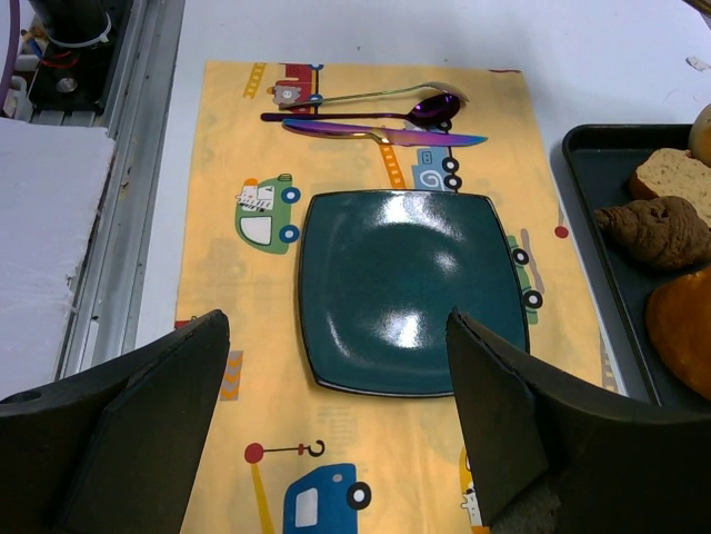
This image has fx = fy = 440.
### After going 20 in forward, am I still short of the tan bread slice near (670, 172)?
no

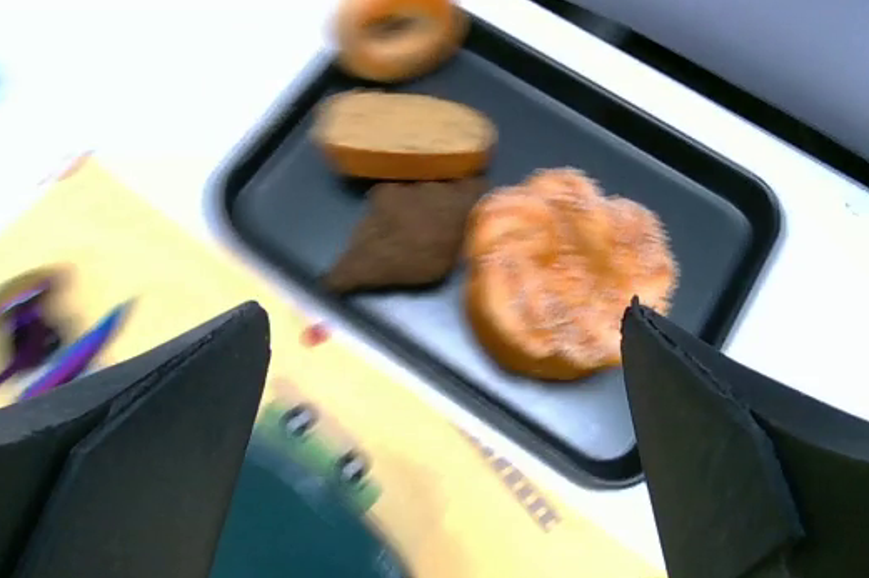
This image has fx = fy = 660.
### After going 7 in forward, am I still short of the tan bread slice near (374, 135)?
yes

